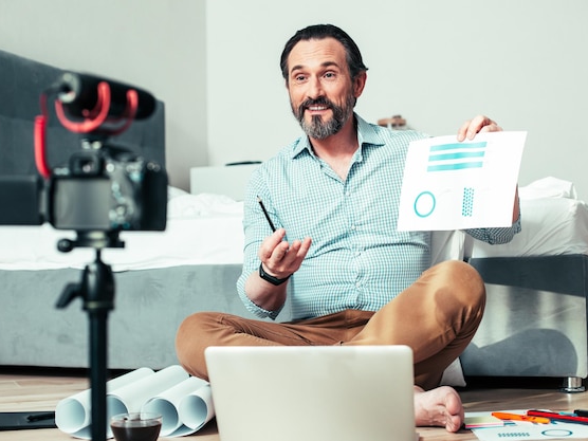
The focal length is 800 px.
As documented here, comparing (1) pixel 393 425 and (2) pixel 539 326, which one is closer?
(1) pixel 393 425

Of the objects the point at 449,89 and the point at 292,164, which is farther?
the point at 449,89

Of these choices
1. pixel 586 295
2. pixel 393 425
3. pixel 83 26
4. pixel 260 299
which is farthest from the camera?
pixel 83 26

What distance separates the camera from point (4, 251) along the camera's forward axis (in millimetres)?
2588

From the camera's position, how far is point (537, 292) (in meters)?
2.05

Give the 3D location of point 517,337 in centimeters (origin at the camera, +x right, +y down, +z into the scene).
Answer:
(58, 30, 205)

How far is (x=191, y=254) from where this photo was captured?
2357mm

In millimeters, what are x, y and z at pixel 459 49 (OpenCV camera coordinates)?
(854, -884, 4113)

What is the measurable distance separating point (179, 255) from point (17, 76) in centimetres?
124

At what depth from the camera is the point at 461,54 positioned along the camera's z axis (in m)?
4.11

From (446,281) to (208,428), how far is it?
61 cm

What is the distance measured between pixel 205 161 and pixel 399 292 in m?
3.03

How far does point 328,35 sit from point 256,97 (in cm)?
272

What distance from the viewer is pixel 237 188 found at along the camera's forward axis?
408 cm

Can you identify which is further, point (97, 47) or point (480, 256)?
point (97, 47)

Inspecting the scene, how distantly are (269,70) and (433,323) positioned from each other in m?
3.25

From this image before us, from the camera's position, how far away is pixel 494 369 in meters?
2.07

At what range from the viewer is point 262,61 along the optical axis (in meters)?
4.61

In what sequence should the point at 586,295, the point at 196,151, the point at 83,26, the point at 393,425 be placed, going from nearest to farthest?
the point at 393,425, the point at 586,295, the point at 83,26, the point at 196,151

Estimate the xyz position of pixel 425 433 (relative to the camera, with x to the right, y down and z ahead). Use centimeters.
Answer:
(26, 42, 157)

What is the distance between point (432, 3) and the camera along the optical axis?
4.19 meters

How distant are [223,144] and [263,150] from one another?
0.87 feet

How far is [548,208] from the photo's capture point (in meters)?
2.12
